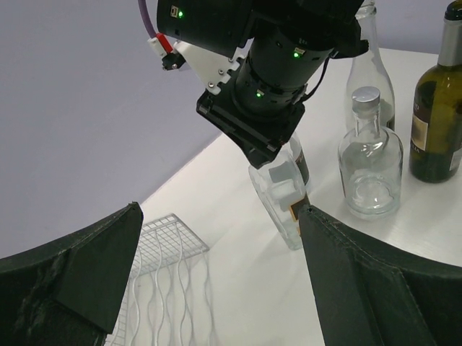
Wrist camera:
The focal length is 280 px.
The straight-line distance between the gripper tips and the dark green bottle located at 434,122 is 40.0 cm.
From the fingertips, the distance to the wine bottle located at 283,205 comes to 27.4 cm.
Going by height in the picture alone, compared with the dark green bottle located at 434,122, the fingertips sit lower.
